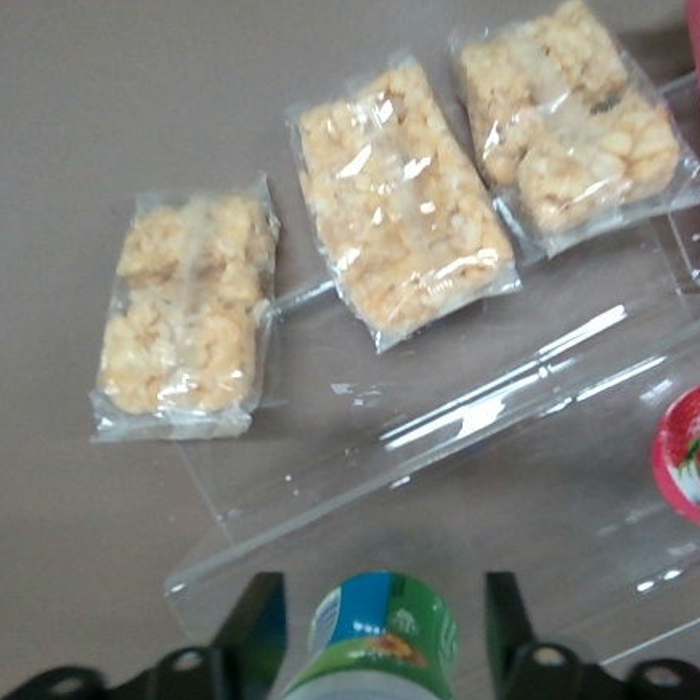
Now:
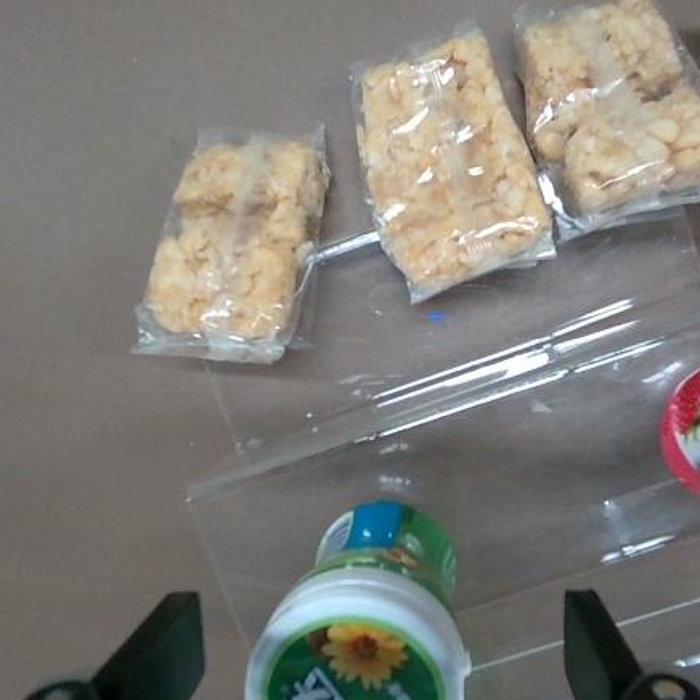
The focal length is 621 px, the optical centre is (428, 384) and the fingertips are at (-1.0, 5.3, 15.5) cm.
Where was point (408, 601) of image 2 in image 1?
out of view
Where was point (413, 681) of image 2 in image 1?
out of view
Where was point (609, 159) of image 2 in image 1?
[564, 180]
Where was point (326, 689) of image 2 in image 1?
out of view
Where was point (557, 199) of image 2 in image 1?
[517, 224]
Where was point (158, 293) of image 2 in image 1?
[111, 375]
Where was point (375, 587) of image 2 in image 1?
[364, 697]
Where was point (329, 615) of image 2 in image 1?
out of view
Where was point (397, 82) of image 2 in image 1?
[335, 123]
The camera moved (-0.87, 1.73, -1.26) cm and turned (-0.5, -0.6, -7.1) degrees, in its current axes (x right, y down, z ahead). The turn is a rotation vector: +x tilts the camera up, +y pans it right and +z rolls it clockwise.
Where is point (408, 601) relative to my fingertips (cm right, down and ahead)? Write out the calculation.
Match in image 1: out of view, so can't triangulate
Depth ≈ 15.3 cm
Right of the camera = (x - centre x) * depth / focal length = (408 - 428) * 15.3 / 621 = -0.5 cm
Down from the camera = (y - centre y) * depth / focal length = (601 - 384) * 15.3 / 621 = 5.3 cm
Offset = (right, down, depth) - fingertips = (-0.5, 5.3, 15.3) - (-1.0, 5.3, 15.5) = (0.5, 0.0, -0.2) cm
Between the fingers? yes
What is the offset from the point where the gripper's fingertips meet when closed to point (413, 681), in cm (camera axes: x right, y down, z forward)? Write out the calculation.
Match in image 1: out of view, so can't triangulate
Depth ≈ 14.8 cm
Right of the camera = (x - centre x) * depth / focal length = (413 - 428) * 14.8 / 621 = -0.4 cm
Down from the camera = (y - centre y) * depth / focal length = (681 - 384) * 14.8 / 621 = 7.1 cm
Offset = (right, down, depth) - fingertips = (-0.4, 7.1, 14.8) - (-1.0, 5.3, 15.5) = (0.6, 1.8, -0.7) cm
Between the fingers? maybe
